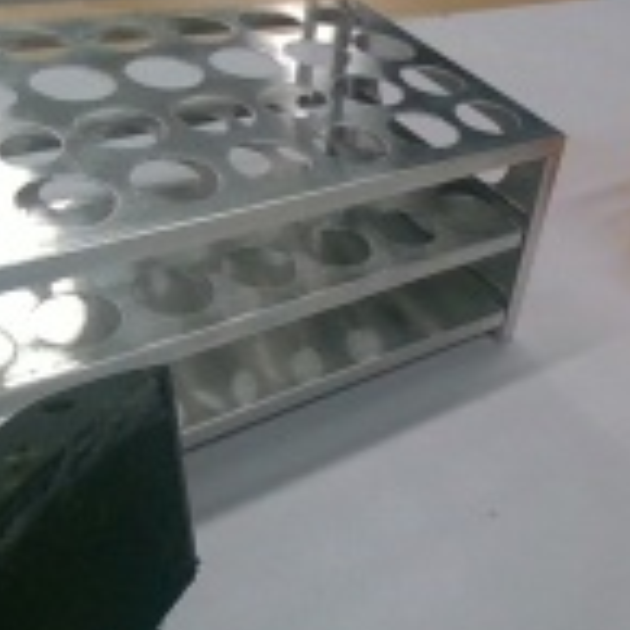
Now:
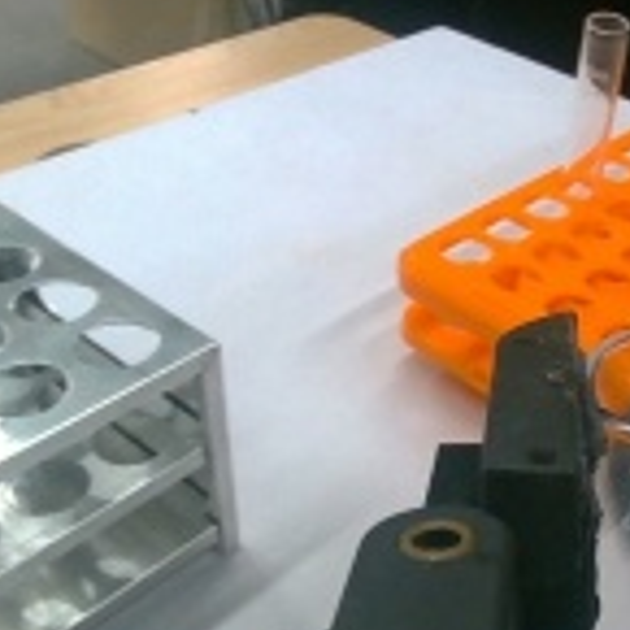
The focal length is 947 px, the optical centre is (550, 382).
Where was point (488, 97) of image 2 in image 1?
out of view
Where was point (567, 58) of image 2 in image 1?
out of view
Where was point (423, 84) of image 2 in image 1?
out of view
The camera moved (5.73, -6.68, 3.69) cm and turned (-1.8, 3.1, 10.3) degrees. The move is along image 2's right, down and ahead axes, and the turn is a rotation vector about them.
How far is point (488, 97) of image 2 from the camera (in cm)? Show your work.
Match in image 1: out of view, so can't triangulate
Depth: about 53.5 cm
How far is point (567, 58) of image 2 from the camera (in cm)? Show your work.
Match in image 1: out of view, so can't triangulate
Depth: about 132.9 cm
